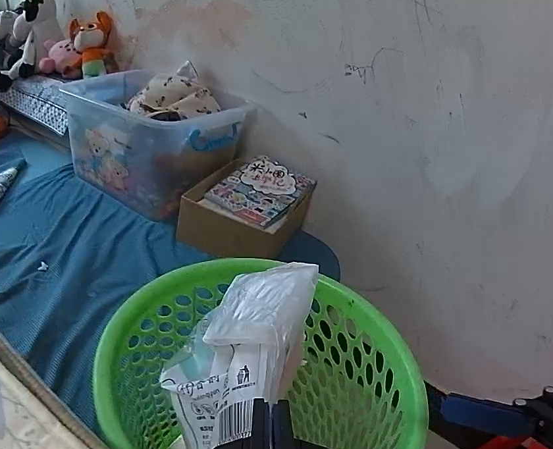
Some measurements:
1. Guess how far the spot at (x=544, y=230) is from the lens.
709 mm.
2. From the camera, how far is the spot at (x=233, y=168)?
I'd estimate 981 mm.
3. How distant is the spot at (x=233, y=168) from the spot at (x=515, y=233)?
About 659 mm.
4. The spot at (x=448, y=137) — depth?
767 mm from the camera.
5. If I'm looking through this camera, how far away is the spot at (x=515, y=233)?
It's about 746 mm away.
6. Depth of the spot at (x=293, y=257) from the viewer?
It's about 902 mm away.
